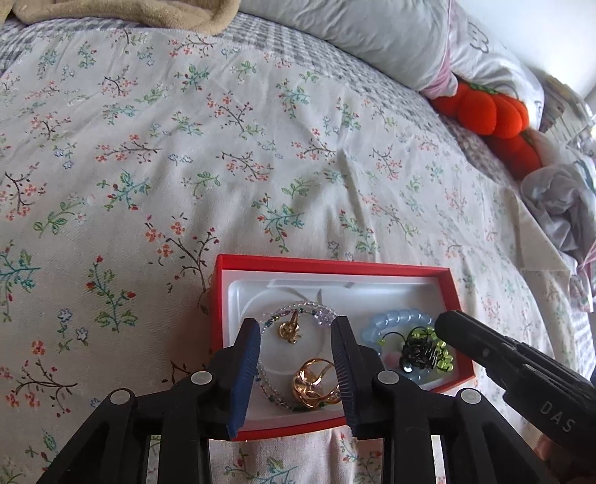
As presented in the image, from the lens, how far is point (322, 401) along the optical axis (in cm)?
13.3

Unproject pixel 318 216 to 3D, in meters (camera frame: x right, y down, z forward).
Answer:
(0.018, -0.031, 0.250)

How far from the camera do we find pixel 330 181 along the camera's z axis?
0.292 metres

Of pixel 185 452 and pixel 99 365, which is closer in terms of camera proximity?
pixel 185 452

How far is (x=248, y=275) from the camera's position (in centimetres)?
15.2

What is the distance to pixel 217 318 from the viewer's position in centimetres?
12.5

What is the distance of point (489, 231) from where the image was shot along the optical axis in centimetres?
43.6

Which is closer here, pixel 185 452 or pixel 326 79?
pixel 185 452

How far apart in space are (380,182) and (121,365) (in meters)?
0.341

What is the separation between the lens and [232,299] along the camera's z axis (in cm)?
14.5

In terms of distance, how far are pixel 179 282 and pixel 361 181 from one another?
23.8 centimetres

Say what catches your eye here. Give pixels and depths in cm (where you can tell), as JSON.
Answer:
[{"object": "red box", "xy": [335, 265], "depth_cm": 16.3}, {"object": "clear beaded bracelet", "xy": [298, 306]}, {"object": "black-and-green charm", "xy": [421, 350], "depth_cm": 15.4}, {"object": "small gold ring", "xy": [288, 331]}, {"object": "pale blue bead bracelet", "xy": [394, 322]}]

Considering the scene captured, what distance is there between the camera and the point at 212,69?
0.922ft

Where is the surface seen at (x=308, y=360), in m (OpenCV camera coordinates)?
(0.006, 0.062, 0.146)

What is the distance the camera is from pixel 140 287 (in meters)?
0.157

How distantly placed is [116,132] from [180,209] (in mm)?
121

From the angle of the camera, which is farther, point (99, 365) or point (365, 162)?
point (365, 162)

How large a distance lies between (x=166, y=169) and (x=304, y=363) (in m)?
0.187
